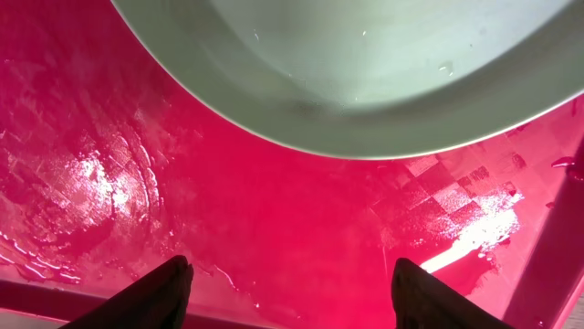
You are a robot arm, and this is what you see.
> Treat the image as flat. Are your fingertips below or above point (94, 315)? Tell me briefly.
In the image, the fingertips are above point (94, 315).
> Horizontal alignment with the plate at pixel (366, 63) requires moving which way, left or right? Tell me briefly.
I'd say right.
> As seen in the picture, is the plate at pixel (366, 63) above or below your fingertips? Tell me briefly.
The plate at pixel (366, 63) appears above the fingertips in the picture.
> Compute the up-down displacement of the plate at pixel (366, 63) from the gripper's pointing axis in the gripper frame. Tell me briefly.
2.3 inches up in the tool frame.
